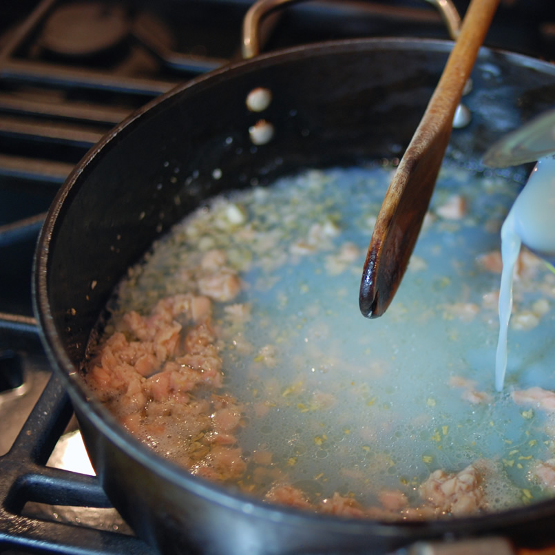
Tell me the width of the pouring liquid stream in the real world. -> 0.5 centimeters, roughly.
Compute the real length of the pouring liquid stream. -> I'd say 6.9 centimeters.
